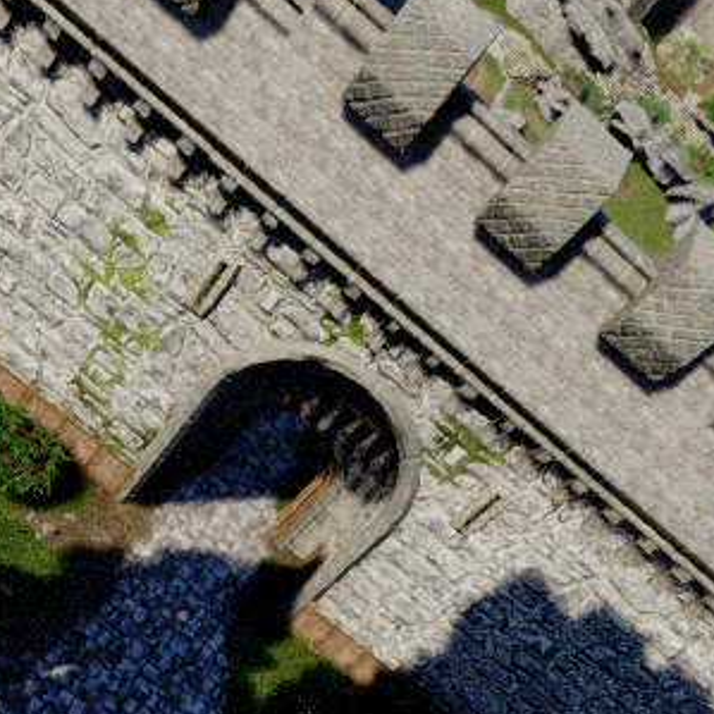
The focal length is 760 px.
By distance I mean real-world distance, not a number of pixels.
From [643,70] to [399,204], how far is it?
140ft

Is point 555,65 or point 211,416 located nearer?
point 211,416

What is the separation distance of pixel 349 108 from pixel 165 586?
1081 cm

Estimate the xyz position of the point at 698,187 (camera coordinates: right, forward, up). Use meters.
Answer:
(18.23, 44.04, 8.72)

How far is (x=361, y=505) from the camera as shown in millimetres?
19855

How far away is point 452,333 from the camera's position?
1464 cm

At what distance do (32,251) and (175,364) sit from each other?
375cm

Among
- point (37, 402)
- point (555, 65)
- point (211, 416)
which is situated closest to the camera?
point (37, 402)

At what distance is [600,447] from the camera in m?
14.9

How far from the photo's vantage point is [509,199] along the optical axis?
518 inches

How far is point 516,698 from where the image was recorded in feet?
59.3

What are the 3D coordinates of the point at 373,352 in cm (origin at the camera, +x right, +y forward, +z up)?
(30, 1559, 0)

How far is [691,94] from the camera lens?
52698 mm

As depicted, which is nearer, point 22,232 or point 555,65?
point 22,232

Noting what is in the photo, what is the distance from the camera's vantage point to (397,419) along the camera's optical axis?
15.8 metres

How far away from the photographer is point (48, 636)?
1381 cm

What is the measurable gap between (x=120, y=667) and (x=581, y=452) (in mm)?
10107

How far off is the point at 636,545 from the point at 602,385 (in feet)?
12.7

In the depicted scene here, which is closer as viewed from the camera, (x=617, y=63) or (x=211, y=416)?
(x=211, y=416)

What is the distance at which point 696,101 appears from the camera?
5217 centimetres

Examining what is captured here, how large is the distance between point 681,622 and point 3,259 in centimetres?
1666

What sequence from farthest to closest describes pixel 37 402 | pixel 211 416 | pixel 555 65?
pixel 555 65 > pixel 211 416 > pixel 37 402

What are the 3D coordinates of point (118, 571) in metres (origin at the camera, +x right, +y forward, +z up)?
(-5.35, 16.26, -4.83)
